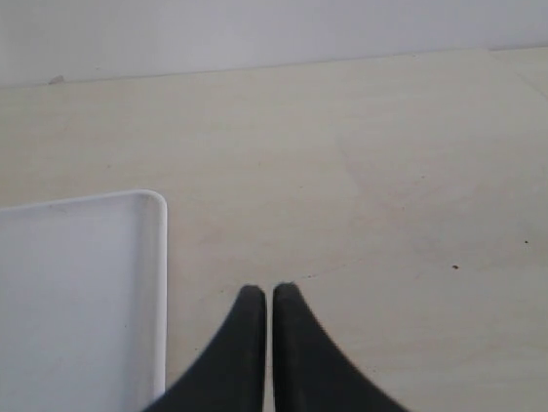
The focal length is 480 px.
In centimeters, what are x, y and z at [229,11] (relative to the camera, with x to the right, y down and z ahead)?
(-5.9, -25.8, 63.0)

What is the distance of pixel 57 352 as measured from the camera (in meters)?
0.313

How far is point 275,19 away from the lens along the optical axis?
0.642m

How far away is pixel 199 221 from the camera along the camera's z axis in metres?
0.415

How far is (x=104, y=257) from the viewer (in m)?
0.382

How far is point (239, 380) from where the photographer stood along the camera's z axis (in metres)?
0.076

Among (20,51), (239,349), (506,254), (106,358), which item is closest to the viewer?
(239,349)

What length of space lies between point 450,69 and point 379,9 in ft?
0.415

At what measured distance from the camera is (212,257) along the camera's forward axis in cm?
37.7

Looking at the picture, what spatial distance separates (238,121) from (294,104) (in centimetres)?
7.7

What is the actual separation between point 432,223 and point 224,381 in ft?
1.147

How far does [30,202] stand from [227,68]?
34.2 centimetres

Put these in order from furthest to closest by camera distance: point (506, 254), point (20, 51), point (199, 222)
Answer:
1. point (20, 51)
2. point (199, 222)
3. point (506, 254)

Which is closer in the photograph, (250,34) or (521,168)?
(521,168)

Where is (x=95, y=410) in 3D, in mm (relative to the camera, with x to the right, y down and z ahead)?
(-102, 116, 280)

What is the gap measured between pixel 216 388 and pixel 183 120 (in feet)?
1.701

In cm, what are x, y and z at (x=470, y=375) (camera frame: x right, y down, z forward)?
(11.5, 9.8, 28.7)

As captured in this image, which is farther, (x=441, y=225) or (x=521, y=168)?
(x=521, y=168)

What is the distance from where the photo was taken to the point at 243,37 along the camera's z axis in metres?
0.655

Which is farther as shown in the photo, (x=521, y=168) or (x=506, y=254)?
(x=521, y=168)

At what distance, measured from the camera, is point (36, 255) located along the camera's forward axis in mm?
388

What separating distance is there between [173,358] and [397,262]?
6.87 inches

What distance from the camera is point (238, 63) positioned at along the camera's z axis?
0.678m
